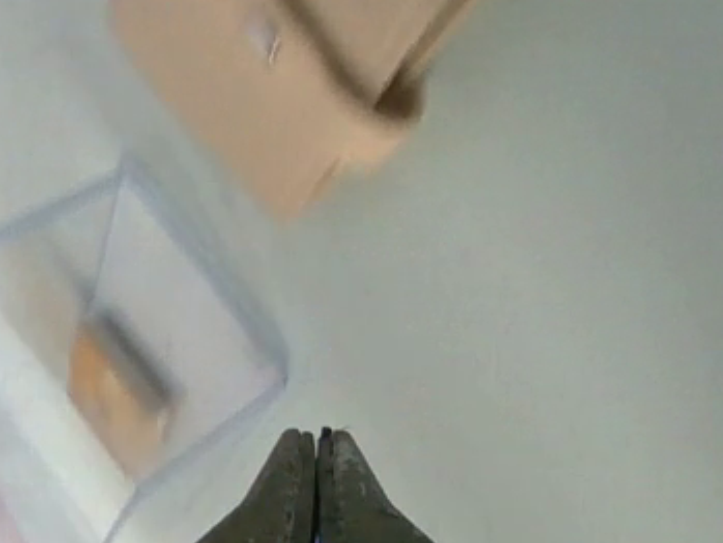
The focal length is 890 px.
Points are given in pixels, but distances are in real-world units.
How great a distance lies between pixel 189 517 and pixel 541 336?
0.294 meters

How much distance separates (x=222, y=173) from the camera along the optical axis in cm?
26.4

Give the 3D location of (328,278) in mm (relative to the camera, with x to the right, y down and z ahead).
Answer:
(-10, 2, 250)

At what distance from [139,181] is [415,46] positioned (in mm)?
156

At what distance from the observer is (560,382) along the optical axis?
20.3 centimetres

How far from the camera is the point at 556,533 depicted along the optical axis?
230mm

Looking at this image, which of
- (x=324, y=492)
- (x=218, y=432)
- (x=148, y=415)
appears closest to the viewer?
(x=324, y=492)

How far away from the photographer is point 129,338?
382 millimetres

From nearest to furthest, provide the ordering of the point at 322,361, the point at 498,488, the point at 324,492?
the point at 324,492 < the point at 498,488 < the point at 322,361

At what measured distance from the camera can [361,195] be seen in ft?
0.729

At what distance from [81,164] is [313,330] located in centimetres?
12.4

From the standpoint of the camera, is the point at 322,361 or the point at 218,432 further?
the point at 218,432

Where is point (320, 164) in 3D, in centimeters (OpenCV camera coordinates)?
(-1.0, -2.4, 20.5)

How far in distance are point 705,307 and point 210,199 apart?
0.515 feet

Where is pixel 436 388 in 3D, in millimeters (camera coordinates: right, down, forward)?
(20, 31, 238)

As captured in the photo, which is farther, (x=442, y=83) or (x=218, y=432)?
(x=218, y=432)

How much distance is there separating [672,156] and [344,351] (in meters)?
0.127

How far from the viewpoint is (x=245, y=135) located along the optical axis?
0.717 feet

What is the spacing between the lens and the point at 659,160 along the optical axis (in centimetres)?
15.9

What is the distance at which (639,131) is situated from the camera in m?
0.160

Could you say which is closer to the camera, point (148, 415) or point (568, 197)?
point (568, 197)

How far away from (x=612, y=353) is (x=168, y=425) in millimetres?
257

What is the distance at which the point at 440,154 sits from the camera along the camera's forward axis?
196 mm
